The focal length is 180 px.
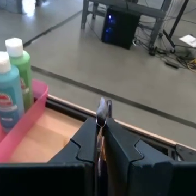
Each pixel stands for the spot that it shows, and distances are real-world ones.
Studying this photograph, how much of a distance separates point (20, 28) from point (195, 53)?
274.8cm

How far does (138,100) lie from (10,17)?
8.207 ft

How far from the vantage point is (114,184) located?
0.085 m

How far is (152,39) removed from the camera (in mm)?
2723

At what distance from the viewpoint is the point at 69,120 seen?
402mm

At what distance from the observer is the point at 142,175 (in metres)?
0.055

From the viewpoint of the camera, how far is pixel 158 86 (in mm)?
2095

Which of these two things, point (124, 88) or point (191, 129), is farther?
point (124, 88)

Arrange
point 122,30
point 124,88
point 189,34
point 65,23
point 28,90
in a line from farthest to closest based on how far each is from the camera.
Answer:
point 189,34 > point 65,23 > point 122,30 > point 124,88 > point 28,90

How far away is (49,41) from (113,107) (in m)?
1.413

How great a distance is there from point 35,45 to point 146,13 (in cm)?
155.8

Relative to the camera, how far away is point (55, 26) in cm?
283.8

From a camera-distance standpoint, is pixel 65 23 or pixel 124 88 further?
pixel 65 23

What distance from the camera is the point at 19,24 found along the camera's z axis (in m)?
2.654

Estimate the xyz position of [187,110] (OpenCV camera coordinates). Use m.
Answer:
(0.919, 0.130, 1.873)

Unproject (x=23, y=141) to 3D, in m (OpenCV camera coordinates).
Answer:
(-0.148, 0.085, 0.340)

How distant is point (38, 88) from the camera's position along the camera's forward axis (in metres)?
0.380
